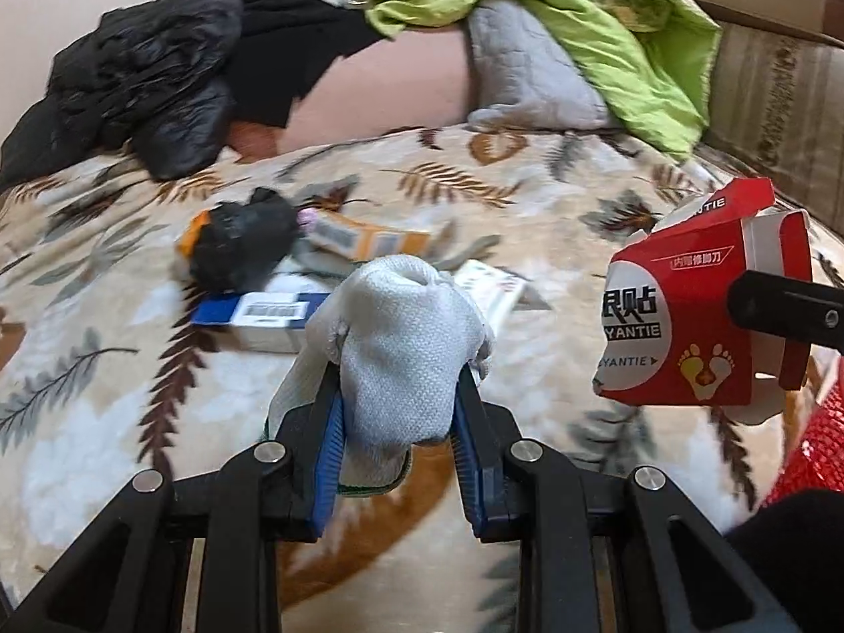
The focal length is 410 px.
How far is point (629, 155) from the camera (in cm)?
59.5
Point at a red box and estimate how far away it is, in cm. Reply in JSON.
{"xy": [695, 316], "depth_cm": 11.5}
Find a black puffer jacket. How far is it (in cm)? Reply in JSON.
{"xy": [140, 88], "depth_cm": 49.4}
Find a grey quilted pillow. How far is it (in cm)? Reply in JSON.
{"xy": [522, 68], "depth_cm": 63.7}
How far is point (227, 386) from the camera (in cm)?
24.6
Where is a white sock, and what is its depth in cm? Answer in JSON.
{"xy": [407, 349], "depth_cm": 8.8}
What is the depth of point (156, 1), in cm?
55.1
